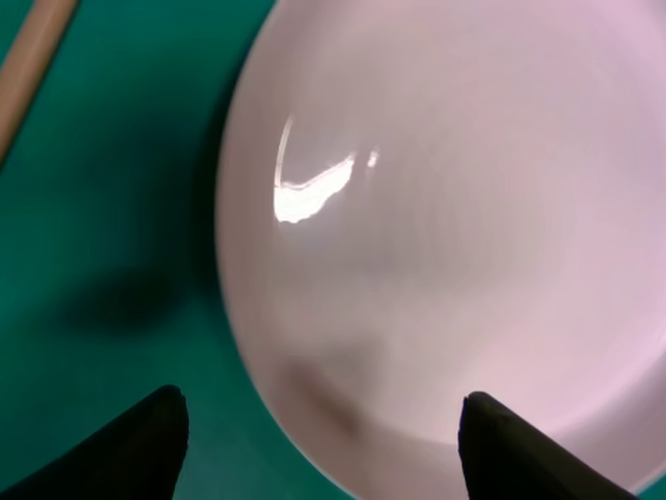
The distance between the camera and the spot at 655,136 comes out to 6.4 in.
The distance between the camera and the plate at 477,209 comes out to 5.8 in.
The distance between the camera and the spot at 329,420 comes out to 5.3 in.
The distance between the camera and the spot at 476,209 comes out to 5.8 in.
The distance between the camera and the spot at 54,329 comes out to 4.7 in.
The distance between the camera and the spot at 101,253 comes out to 4.8 in.
